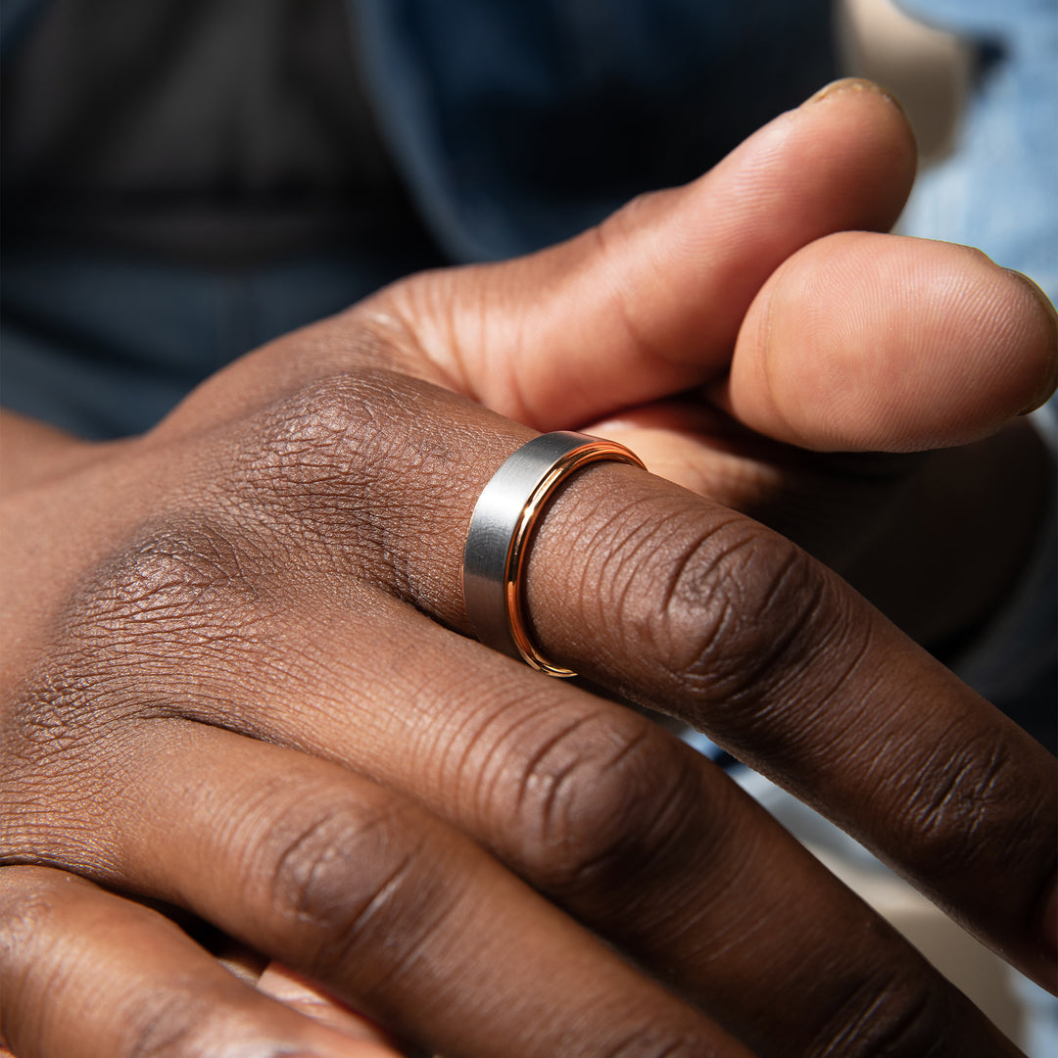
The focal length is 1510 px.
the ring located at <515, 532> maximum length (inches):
0.8
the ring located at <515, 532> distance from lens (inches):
5.5
